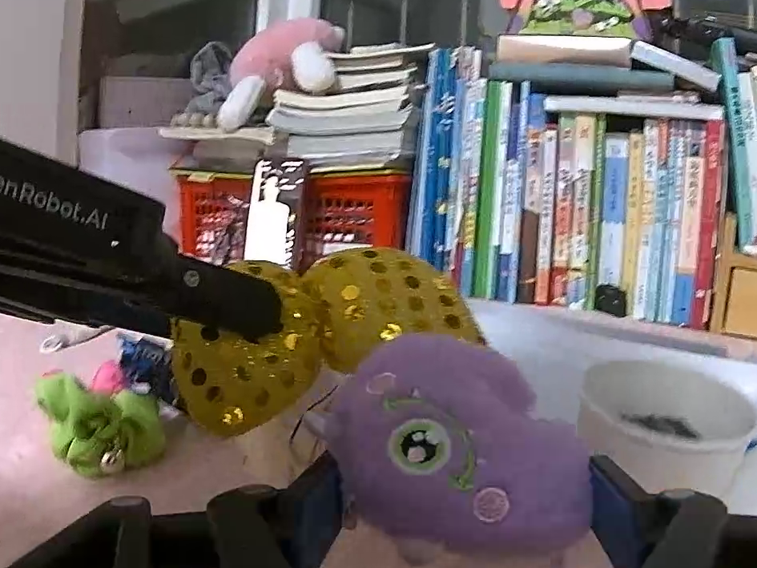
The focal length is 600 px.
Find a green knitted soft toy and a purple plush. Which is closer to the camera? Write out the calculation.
Green knitted soft toy: at (102, 436), depth ≈ 26.7 cm
Purple plush: at (435, 443), depth ≈ 11.9 cm
Depths: 11.9 < 26.7
Answer: purple plush
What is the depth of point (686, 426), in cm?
23.6
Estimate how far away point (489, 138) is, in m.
0.671
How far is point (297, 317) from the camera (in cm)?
19.5
